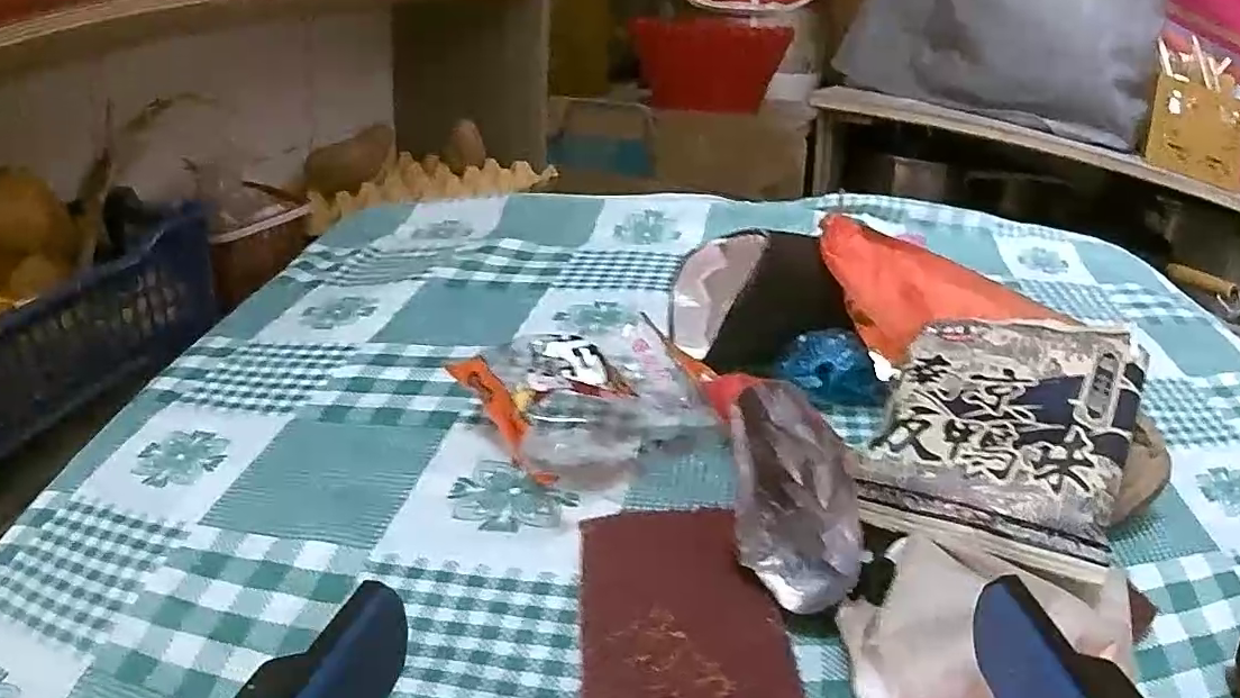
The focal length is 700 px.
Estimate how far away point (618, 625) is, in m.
0.181
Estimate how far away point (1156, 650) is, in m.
0.180
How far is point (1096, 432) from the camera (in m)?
0.189
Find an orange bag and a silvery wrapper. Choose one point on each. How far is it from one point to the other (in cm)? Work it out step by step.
Orange bag: pixel (895, 283), depth: about 28.1 cm
Silvery wrapper: pixel (795, 491), depth: about 18.3 cm
Offset in the image plane: about 9.3 cm
Depth offset = 28.1 - 18.3 = 9.8 cm
Distance = sqrt(offset in the image plane^2 + depth offset^2) = sqrt(9.3^2 + 9.8^2) = 13.5 cm
